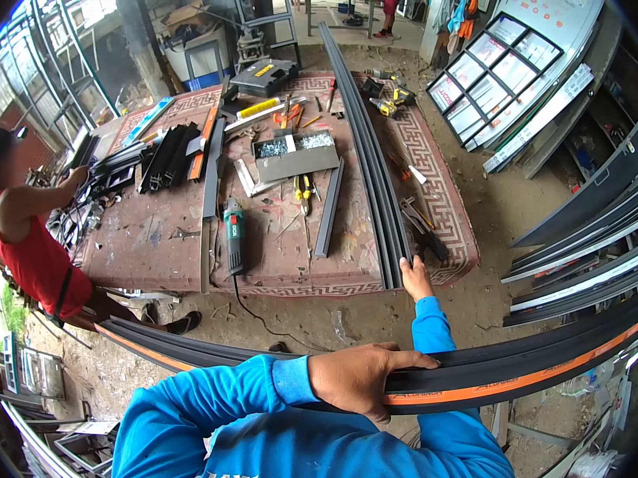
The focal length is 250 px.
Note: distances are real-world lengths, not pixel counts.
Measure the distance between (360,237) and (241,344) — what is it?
3.386 feet

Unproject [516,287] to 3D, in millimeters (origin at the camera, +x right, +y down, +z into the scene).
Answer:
(1487, 364, 1380)

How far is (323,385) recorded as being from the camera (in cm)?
22.2

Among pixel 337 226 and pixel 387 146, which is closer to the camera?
pixel 337 226

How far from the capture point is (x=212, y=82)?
214.7 centimetres

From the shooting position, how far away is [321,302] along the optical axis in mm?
1437

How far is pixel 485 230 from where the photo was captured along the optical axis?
1574mm

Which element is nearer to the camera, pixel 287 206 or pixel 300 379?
pixel 300 379

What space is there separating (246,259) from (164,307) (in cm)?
115.7

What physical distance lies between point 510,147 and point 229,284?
2304 mm

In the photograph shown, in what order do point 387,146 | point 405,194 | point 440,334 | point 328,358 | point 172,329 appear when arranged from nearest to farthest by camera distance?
point 328,358
point 440,334
point 405,194
point 387,146
point 172,329

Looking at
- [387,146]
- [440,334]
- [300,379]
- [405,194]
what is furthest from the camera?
[387,146]

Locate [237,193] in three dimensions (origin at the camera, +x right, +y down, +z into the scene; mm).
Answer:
(-301, -169, 865)

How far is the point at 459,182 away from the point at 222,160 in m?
1.881

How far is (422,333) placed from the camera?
46.5 cm

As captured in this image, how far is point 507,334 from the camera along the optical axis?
1.252 meters

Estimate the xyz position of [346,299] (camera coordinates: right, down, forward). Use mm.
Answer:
(168, 367, 1443)

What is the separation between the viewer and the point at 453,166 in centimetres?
187.2

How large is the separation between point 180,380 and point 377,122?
1145mm

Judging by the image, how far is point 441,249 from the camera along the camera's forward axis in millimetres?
754

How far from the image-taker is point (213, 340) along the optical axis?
1.345m

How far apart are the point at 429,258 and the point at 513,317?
130.6 centimetres

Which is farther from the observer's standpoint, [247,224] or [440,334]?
[247,224]
